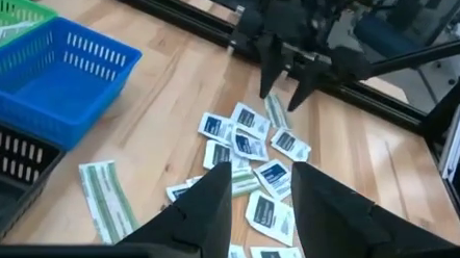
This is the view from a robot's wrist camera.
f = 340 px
Input: The blue bin seen at [47, 82]: nearer than 30 inches to the end effector's fingertips?
Output: yes
